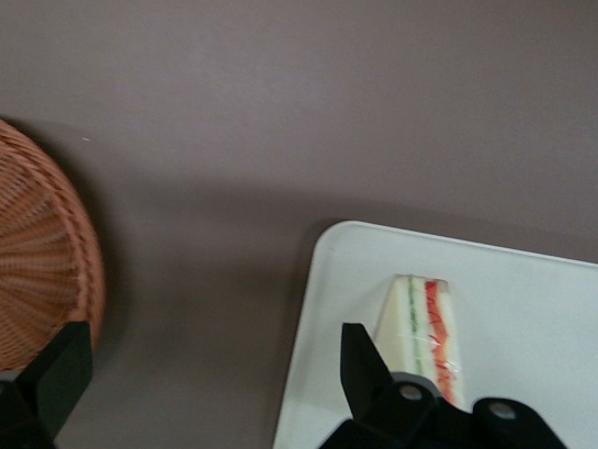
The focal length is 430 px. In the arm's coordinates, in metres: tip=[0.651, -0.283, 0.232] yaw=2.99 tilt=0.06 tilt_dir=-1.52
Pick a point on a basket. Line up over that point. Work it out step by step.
Basket: at (0, 259)
Spot straight below the gripper: (239, 223)
Gap right in the image ≈ -0.215 m
Gap up in the image ≈ -0.030 m
Image right, in the arm's axes = (cos(yaw), sin(yaw)) = (cos(2.99), sin(2.99)) = (-0.989, 0.151)
Image up, in the arm's axes = (-sin(yaw), cos(yaw)) = (-0.151, -0.989)
Move = gap right * image right + gap up * image up = -0.215 * (-0.989, 0.151) + (-0.030) * (-0.151, -0.989) = (0.217, -0.003) m
Goal = tip + move = (0.651, -0.283) + (0.217, -0.003) = (0.868, -0.286) m
Distance to move = sqrt(0.217^2 + (-0.003)^2) = 0.217 m
Already lined up (within 0.02 m)? 0.217 >= 0.02, so no
